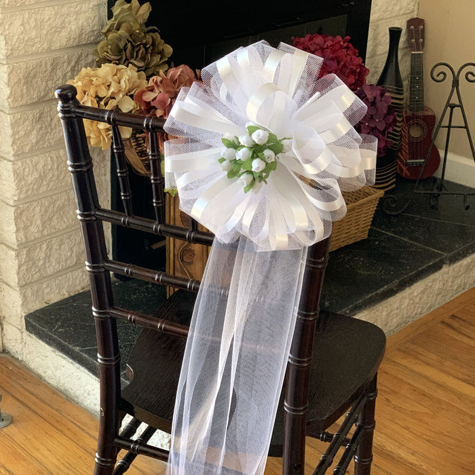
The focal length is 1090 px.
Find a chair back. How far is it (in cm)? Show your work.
Pixel: (153, 275)
Edge pixels: (55, 93), (302, 449)
Size in the image = √((302 - 55)² + (449 - 93)²) = 433 px
True size ≈ 60.8 cm
Depth = focal length · true size / size in the image = 1090 · 60.8 / 433 = 153.1 cm
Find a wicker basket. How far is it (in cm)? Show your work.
Pixel: (355, 217)
Edge pixels: (334, 250), (372, 188)
Size in the image = √((372 - 334)² + (250 - 188)²) = 73 px
True size ≈ 16.4 cm
Depth = focal length · true size / size in the image = 1090 · 16.4 / 73 = 244.9 cm
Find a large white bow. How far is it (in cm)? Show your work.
Pixel: (285, 117)
Edge pixels: (179, 94), (356, 188)
Size in the image = √((356 - 179)² + (188 - 94)²) = 200 px
True size ≈ 26.5 cm
Depth = focal length · true size / size in the image = 1090 · 26.5 / 200 = 144.4 cm
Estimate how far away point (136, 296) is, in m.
2.254
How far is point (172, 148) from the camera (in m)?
1.468
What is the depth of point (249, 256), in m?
1.476
